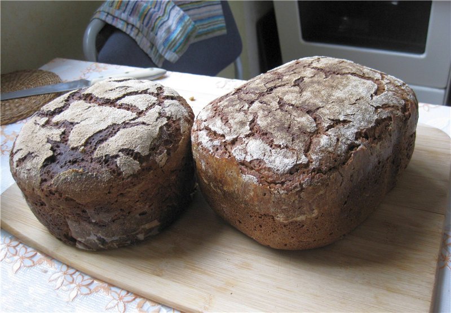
Operator: How far is it from the dark rye bread at pixel [304, 150] over to the knife handle at pixel [133, 74] (centimeters)? Answer in JSON.
Robot: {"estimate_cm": 33.9}
Operator: Is the knife handle more in the foreground than the dark rye bread at pixel [304, 150]? Answer in JSON.
Robot: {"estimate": false}
Operator: Tell me how far into the scene point [309, 98] sits, measured from the camera. Answer in centimeters. Answer in JSON.
Robot: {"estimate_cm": 57.9}
